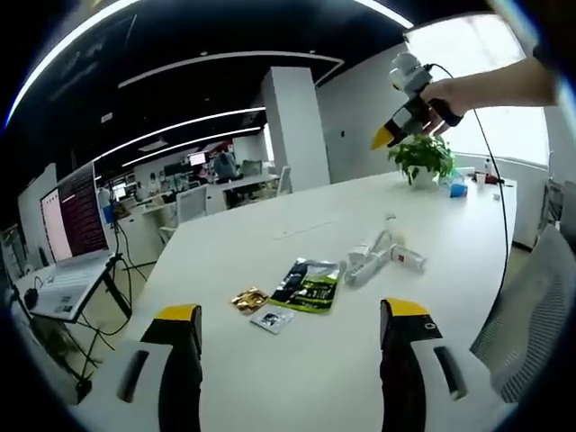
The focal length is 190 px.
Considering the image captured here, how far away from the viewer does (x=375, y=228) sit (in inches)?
21.84

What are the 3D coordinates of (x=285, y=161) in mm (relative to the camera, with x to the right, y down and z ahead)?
(-96, -876, 2983)

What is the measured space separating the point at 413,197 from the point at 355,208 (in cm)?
30.9

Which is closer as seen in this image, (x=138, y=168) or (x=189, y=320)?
(x=189, y=320)

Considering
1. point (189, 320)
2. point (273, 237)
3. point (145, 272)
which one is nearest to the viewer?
point (189, 320)

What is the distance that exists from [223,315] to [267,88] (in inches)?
138.75

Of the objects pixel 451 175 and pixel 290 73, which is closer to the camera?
pixel 451 175

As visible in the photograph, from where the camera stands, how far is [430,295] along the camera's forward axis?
0.818ft

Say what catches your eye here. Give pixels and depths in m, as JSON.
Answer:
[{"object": "potted plant", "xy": [422, 160], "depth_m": 0.796}, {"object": "sachets", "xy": [309, 284], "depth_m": 0.361}, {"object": "white pillar", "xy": [295, 126], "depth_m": 2.849}]

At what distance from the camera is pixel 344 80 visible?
9.476 ft

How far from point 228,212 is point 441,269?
3.366 feet

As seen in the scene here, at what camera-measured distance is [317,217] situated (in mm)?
736

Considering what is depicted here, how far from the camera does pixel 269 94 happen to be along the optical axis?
2.84 meters

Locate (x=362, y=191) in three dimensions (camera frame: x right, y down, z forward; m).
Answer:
(0.396, -0.140, 1.017)

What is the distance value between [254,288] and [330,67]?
402.0cm

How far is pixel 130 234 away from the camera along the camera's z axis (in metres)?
1.83

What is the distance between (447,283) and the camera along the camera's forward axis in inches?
10.13

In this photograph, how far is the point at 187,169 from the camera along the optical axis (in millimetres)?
4674
